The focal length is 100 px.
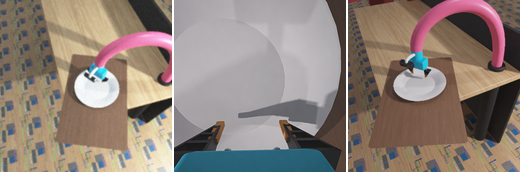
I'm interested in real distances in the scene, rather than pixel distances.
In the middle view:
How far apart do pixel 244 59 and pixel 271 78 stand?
40mm

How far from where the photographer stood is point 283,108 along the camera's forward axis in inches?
5.42

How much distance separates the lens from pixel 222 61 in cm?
11.6

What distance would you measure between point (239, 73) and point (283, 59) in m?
0.056

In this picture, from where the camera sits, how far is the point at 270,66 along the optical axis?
0.404 ft

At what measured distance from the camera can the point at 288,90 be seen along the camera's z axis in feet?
0.433

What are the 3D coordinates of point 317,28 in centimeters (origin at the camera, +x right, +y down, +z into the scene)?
(5.7, -5.7, 10.4)

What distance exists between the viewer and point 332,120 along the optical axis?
15.8 cm

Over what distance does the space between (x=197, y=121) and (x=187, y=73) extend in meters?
0.067

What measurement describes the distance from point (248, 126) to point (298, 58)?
0.111 m

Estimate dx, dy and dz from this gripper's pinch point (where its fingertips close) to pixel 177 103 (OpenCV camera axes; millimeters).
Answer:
(-98, -25, -5)

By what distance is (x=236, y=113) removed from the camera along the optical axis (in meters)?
0.135

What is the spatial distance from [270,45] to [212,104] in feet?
0.344

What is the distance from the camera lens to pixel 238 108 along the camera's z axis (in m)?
0.133

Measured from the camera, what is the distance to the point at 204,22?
103mm

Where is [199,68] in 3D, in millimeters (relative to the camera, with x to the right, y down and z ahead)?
(-73, -20, 115)

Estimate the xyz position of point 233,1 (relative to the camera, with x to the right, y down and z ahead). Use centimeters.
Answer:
(-2.7, -8.4, 9.8)

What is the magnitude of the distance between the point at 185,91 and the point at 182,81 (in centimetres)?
1.3

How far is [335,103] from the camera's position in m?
0.150
